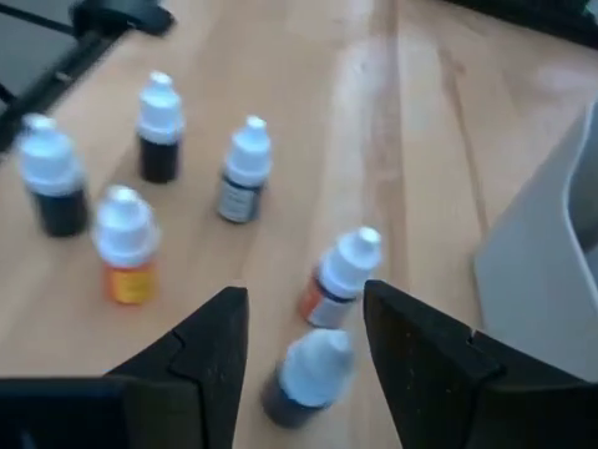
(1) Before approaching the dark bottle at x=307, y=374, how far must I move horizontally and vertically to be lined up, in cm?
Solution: Left 0.0 cm; down 1.8 cm
